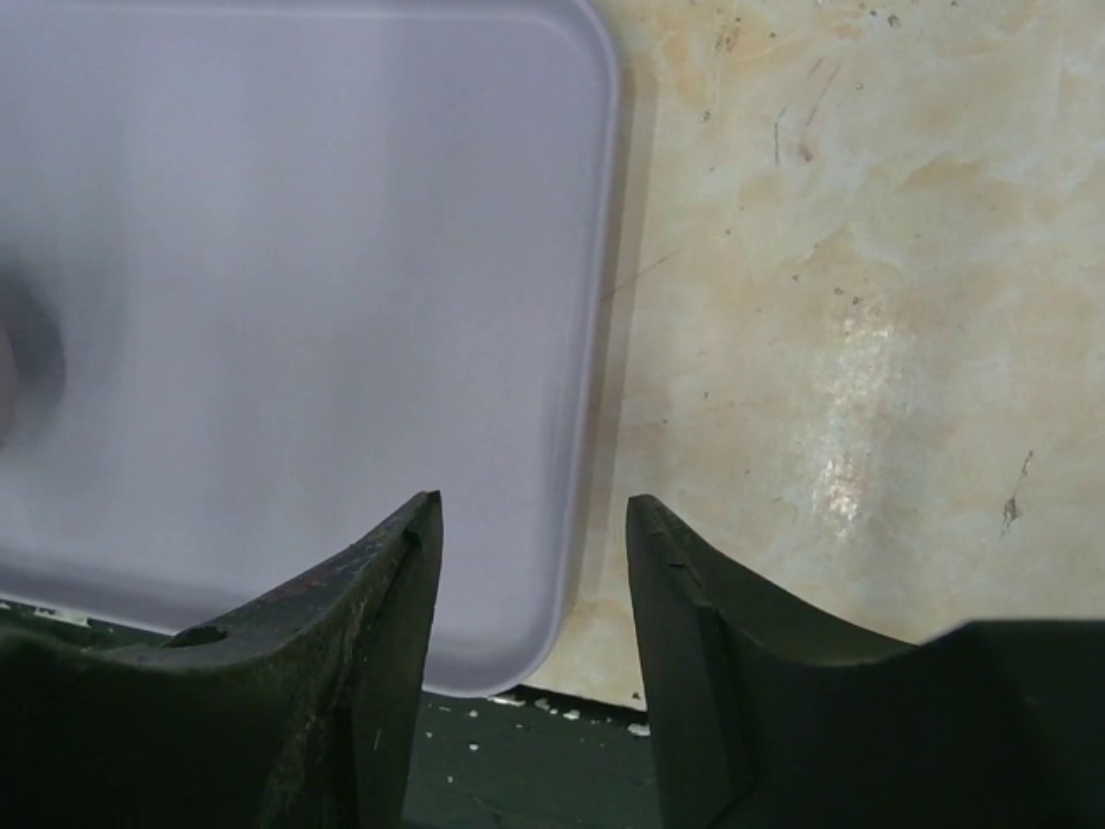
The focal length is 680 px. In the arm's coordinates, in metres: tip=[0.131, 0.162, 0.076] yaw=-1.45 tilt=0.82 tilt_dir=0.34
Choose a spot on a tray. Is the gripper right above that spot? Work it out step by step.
Tray: at (304, 228)
Going straight down, the gripper lands at: (584, 469)
Error right in the image ≈ -0.094 m
Error up in the image ≈ 0.078 m
Image right, in the arm's axes = (cos(yaw), sin(yaw)) = (cos(-1.45), sin(-1.45)) = (0.121, -0.993)
Image up, in the arm's axes = (-sin(yaw), cos(yaw)) = (0.993, 0.121)
Move = error right * image right + error up * image up = -0.094 * (0.121, -0.993) + 0.078 * (0.993, 0.121) = (0.066, 0.103) m
New position = tip + move = (0.131, 0.162) + (0.066, 0.103) = (0.197, 0.265) m
Length of the move = sqrt(0.066^2 + 0.103^2) = 0.122 m
Lined up (within 0.02 m)? 0.122 >= 0.02, so no
